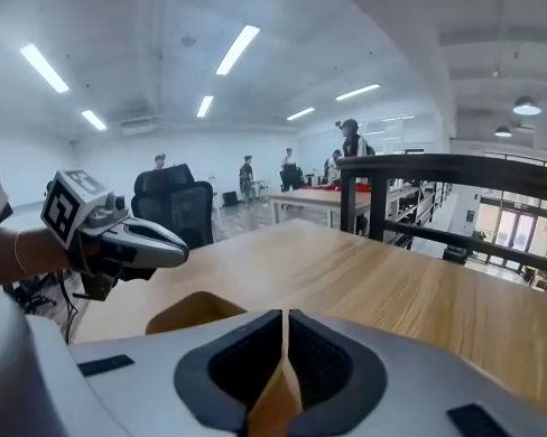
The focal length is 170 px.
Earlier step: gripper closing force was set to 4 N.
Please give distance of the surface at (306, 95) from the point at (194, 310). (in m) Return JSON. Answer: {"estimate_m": 6.32}
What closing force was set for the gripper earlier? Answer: 4 N
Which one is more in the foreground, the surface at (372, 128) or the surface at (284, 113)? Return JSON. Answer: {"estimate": "surface at (372, 128)"}
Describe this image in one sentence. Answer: A wide-angle gripper view of a wooden table in a bright white room, with a second hand-held gripper bearing a black-and-white marker on the left, an office chair, a dark railing and several people in the background.
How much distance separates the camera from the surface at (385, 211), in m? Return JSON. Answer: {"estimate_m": 0.53}
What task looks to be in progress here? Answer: Someone seems to be using hand-held grippers to handle a brown object at a wooden table.
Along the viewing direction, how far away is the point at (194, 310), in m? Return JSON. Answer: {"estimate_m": 0.24}
